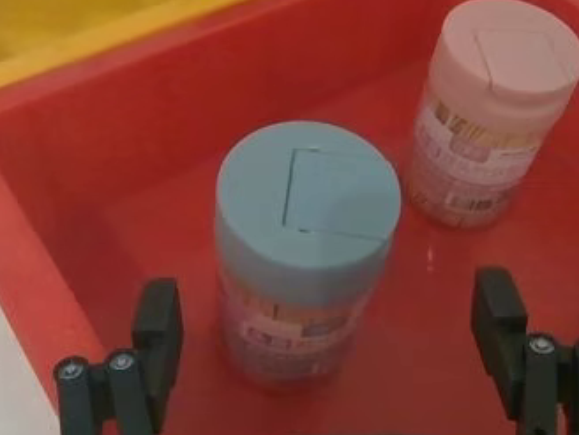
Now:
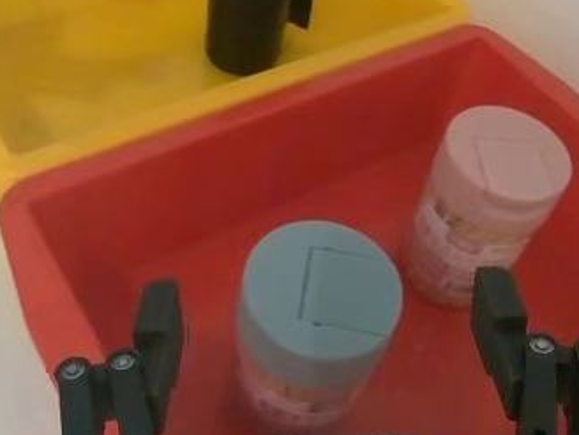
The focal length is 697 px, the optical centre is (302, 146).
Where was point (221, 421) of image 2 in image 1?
[214, 354]
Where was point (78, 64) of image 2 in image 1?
out of view
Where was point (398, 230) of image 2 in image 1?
[398, 149]
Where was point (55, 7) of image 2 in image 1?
out of view
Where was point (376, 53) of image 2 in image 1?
out of view
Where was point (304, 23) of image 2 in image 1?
out of view
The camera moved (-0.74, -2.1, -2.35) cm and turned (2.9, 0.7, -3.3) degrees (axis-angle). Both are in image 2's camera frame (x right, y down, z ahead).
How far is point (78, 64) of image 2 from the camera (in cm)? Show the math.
Same point in image 1: out of view, so can't triangulate
Depth ≈ 36.9 cm
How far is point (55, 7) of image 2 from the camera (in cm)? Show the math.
Same point in image 1: out of view, so can't triangulate
Depth ≈ 38.5 cm
